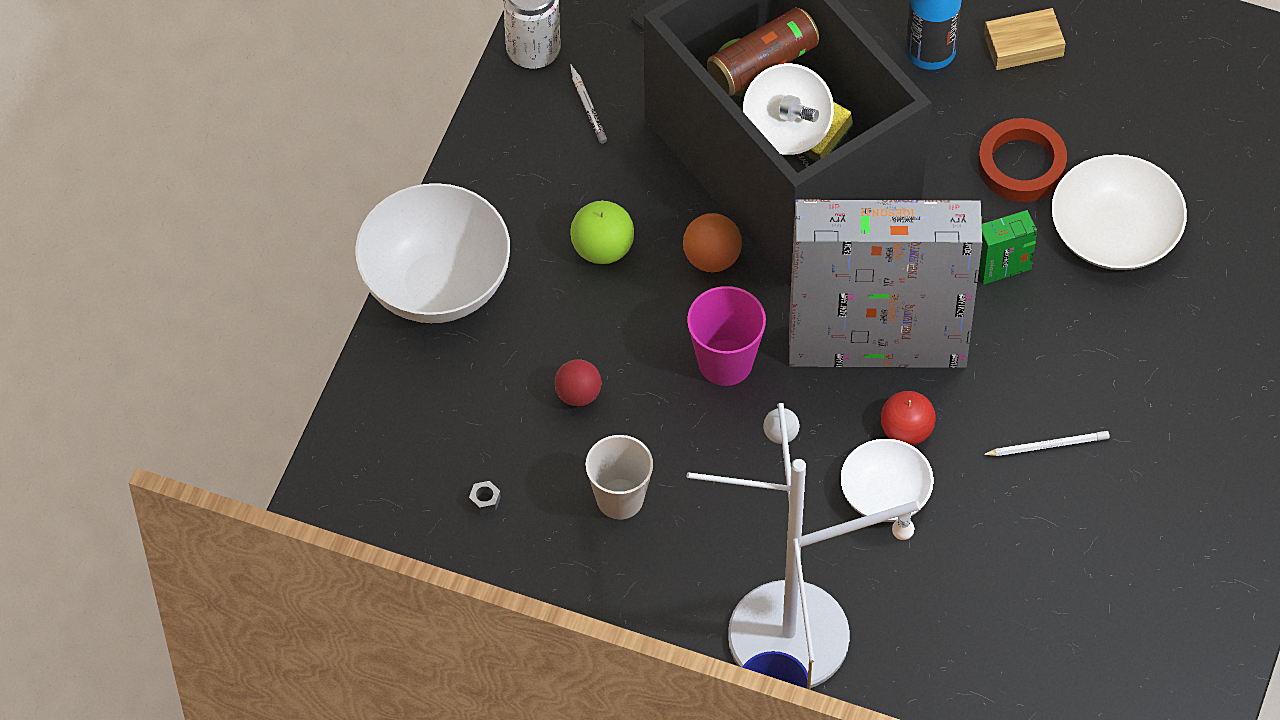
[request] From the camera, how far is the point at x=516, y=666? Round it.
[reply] 425 cm.
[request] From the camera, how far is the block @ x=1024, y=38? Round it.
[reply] 503 cm.
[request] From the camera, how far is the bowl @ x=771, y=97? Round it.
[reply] 482 cm.
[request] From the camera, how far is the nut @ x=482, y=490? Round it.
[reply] 473 cm.
